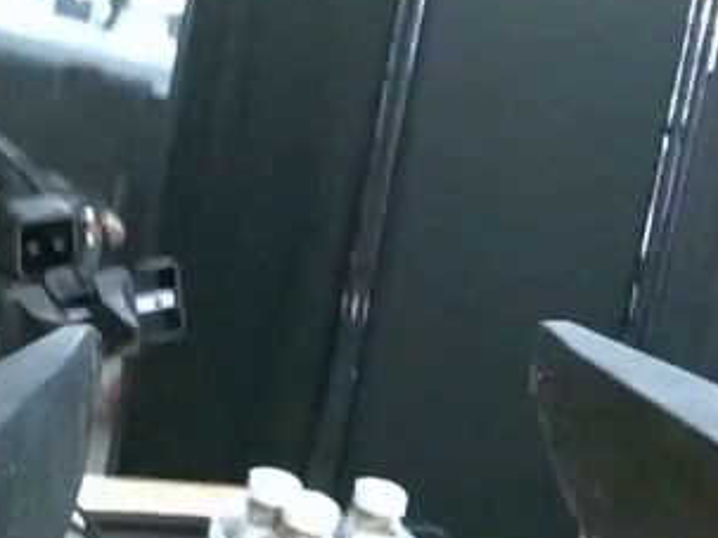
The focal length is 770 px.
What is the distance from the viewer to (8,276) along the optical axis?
1.612 ft

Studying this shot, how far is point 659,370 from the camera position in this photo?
9.4 cm

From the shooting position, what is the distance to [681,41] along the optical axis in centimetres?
146.9

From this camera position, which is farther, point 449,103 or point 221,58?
point 221,58

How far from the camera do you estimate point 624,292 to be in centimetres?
152.6

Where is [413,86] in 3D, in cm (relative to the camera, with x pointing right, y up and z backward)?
(9.3, 33.1, -140.4)

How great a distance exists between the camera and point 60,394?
0.086m

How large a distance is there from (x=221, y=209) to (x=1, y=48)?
7.194 ft

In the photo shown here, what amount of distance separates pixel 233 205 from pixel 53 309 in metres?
1.084

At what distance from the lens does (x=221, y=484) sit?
1.564 m

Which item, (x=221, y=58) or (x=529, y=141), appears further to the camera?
(x=221, y=58)

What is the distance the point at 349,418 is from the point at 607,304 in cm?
52.7

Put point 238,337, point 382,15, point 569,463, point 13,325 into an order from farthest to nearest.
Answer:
point 238,337 > point 382,15 > point 13,325 > point 569,463

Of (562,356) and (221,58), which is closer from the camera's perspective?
(562,356)

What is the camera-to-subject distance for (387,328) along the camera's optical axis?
144.9cm

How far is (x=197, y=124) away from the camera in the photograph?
1.577 metres

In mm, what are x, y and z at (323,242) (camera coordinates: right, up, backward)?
(-73, 51, -1467)

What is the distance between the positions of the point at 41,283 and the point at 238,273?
1.040 m

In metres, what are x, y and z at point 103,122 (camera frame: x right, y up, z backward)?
(-1.138, 0.651, -3.247)

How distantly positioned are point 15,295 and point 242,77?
3.765ft

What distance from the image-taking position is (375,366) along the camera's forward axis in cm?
145.3

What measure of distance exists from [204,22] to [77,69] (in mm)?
1911

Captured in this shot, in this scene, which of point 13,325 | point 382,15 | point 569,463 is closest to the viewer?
point 569,463
